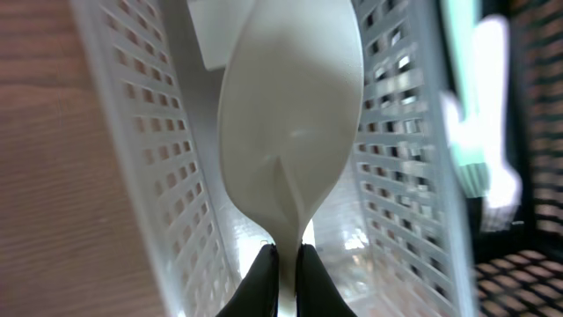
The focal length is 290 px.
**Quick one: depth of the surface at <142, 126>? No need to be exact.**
Around 5 in.

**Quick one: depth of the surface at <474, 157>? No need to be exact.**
Around 8 in.

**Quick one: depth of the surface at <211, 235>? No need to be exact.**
Around 7 in.

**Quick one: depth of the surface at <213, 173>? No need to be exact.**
Around 8 in.

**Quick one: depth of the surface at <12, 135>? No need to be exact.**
Around 7 in.

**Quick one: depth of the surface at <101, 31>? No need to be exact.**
Around 4 in.

